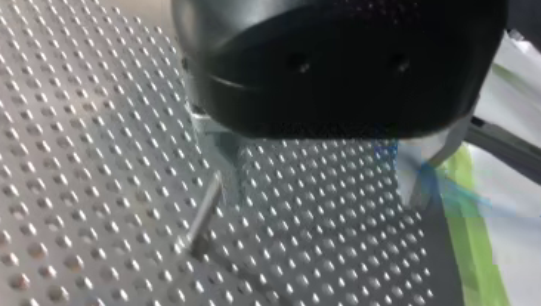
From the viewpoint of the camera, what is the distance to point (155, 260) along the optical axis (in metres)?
0.280

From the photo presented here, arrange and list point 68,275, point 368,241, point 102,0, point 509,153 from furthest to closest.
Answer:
1. point 509,153
2. point 102,0
3. point 368,241
4. point 68,275

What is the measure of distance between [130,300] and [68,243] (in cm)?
5.0

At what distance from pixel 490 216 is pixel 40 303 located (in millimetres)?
410

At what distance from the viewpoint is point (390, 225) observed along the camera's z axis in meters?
0.387

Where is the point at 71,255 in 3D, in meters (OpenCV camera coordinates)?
(-0.114, 0.059, 0.262)

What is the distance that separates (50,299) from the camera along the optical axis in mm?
243

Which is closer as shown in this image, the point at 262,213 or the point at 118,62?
the point at 262,213

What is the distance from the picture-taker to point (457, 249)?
40.0cm

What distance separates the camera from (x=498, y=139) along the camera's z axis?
1.950 feet

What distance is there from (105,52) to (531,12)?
97.2 centimetres

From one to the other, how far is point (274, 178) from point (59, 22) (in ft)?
0.728

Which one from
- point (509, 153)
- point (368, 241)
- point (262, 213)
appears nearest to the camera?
point (262, 213)

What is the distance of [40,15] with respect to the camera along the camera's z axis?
0.384 m

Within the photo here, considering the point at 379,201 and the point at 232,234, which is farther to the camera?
the point at 379,201

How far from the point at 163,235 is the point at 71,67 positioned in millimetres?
161

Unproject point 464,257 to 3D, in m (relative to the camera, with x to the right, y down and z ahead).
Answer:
(0.176, 0.095, 0.396)

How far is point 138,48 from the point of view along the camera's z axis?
16.06 inches

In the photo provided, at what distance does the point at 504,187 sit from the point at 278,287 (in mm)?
336

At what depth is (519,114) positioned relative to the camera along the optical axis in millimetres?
671

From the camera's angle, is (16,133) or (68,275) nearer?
(68,275)

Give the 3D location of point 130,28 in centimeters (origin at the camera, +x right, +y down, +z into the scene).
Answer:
(-12.7, -11.3, 42.1)

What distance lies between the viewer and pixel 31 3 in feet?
1.278
